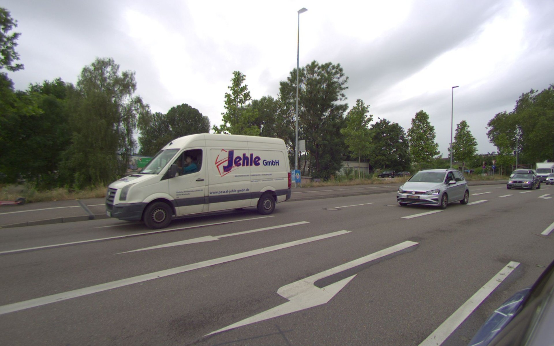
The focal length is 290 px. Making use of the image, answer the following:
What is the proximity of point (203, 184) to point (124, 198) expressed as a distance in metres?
2.04

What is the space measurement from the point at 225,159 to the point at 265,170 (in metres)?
1.62

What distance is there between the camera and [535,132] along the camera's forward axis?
54.2m

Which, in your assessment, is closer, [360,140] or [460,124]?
[360,140]

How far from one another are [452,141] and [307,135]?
2207cm

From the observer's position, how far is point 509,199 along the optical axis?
14291 millimetres

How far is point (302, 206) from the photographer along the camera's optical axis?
11.8 metres

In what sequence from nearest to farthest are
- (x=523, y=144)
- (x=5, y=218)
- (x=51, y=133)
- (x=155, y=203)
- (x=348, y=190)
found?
(x=155, y=203), (x=5, y=218), (x=348, y=190), (x=51, y=133), (x=523, y=144)

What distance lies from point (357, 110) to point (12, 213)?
25183 mm

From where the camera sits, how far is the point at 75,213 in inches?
349

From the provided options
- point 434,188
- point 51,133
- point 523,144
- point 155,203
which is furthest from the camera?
point 523,144

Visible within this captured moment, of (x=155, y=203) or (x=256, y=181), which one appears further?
(x=256, y=181)

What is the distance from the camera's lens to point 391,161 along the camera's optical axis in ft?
245

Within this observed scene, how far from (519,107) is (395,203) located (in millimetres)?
67395

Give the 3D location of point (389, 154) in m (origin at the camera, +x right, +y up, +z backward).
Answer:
(30.29, 3.84, -75.00)

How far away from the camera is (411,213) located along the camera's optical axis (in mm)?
9779

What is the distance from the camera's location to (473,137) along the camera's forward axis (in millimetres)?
41641

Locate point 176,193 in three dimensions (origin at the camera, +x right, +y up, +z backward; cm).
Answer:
(-261, -62, -771)

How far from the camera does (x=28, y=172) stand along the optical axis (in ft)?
105

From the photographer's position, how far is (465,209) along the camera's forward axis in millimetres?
10887

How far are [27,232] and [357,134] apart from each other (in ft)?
79.1

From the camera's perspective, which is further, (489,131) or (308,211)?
(489,131)

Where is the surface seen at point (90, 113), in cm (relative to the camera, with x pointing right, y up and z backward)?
(-2027, 596, -3175)
